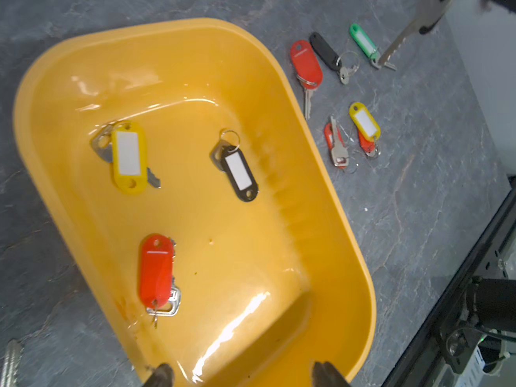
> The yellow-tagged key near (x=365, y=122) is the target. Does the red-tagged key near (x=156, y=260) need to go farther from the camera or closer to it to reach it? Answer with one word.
farther
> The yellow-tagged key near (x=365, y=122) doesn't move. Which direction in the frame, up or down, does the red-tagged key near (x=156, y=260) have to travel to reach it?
up
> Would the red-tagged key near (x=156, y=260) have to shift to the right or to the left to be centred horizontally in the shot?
right
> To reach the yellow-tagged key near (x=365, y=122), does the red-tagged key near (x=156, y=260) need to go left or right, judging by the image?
right
